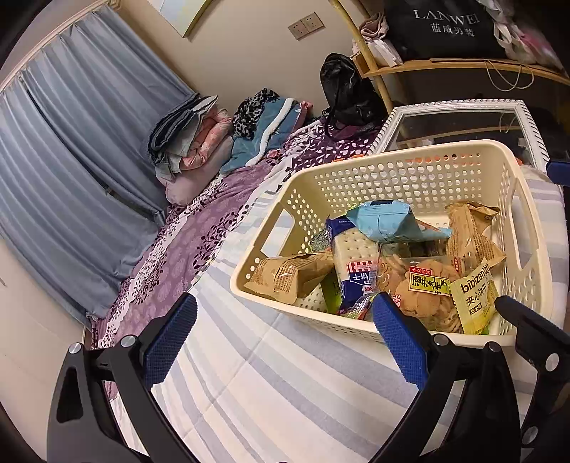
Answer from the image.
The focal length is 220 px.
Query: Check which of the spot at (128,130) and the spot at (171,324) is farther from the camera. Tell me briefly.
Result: The spot at (128,130), I'd say.
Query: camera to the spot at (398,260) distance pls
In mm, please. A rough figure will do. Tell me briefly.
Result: Around 161 mm.
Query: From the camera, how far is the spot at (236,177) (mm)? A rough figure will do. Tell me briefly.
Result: Estimated at 1105 mm.
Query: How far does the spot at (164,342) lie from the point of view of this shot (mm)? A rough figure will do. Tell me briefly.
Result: About 71 mm.
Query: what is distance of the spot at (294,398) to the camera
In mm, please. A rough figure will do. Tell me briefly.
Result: 201 mm or so.
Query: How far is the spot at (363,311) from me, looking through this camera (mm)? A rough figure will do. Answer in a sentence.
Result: I'd say 152 mm.
